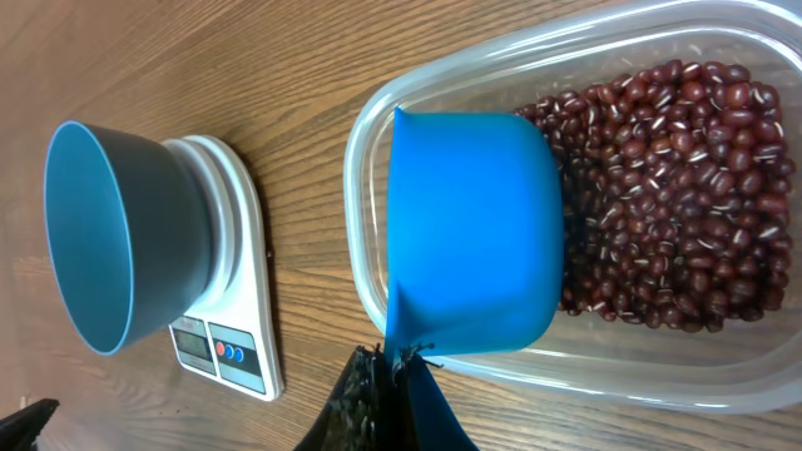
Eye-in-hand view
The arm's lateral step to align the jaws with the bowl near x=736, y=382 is 0.096 m right.
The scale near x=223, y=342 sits 0.303 m from the gripper's fingertips.
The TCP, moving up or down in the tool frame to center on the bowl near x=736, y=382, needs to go 0.018 m down.
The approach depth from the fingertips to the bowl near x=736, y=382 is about 0.014 m.
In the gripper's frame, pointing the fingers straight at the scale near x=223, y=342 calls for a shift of 0.151 m left and 0.168 m down.
